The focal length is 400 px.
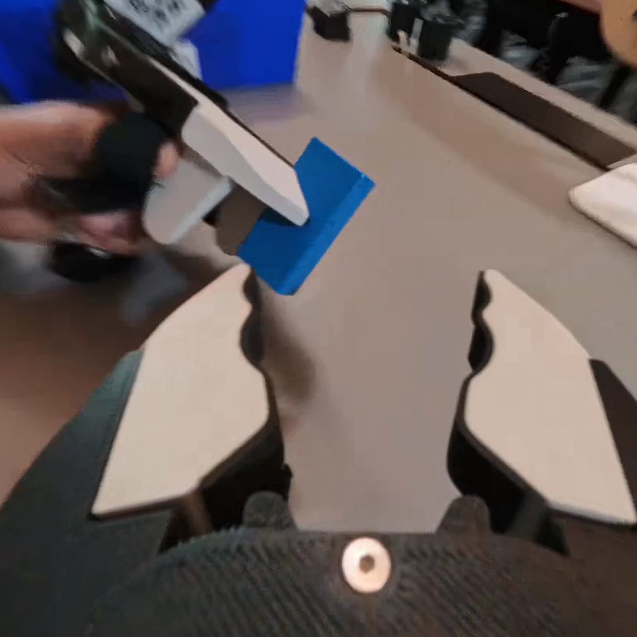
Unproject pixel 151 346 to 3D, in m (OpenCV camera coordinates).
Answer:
(-0.037, 0.006, 0.097)

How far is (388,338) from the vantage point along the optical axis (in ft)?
0.77

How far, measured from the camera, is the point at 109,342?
0.736 feet

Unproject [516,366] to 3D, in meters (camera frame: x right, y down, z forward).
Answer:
(0.044, 0.010, 0.083)

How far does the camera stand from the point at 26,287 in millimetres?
244

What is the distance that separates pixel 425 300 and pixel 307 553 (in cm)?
21.9

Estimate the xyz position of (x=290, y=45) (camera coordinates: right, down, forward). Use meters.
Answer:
(-0.027, -0.295, 0.412)

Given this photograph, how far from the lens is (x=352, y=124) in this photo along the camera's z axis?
1.318 feet

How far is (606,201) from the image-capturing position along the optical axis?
1.129 feet

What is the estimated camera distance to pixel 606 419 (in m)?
0.07

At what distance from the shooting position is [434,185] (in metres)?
0.34

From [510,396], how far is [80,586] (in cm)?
7.4

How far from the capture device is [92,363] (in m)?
0.22

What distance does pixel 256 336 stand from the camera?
0.349ft
